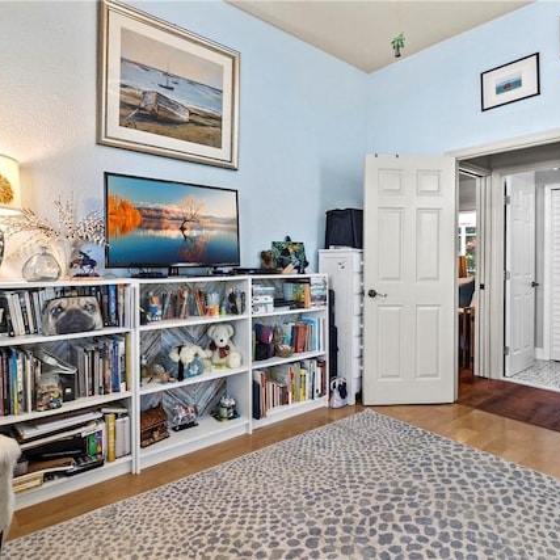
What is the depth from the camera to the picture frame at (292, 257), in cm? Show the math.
Edges: (271, 250), (305, 250)
Real size parallel to the image plane ≈ 28.8 cm
Size in pixels = 305 - 271 = 34 px
Focal length ≈ 400 px
Distance from the camera = focal length · real size / size in pixels = 400 · 28.8 / 34 = 338.8 cm
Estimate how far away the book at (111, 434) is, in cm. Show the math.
Edges: (110, 413), (111, 462)
Real size parallel to the image plane ≈ 26.5 cm
Size in pixels = √((111 - 110)² + (462 - 413)²) = 49 px
Distance from the camera = focal length · real size / size in pixels = 400 · 26.5 / 49 = 216.3 cm
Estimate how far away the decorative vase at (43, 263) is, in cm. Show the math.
Edges: (22, 268), (61, 269)
Real size parallel to the image plane ≈ 20.0 cm
Size in pixels = √((61 - 22)² + (269 - 268)²) = 39 px
Distance from the camera = focal length · real size / size in pixels = 400 · 20.0 / 39 = 205.1 cm
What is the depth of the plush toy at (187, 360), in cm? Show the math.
Edges: (168, 356), (209, 356)
Real size parallel to the image plane ≈ 26.6 cm
Size in pixels = 209 - 168 = 41 px
Distance from the camera = focal length · real size / size in pixels = 400 · 26.6 / 41 = 259.5 cm
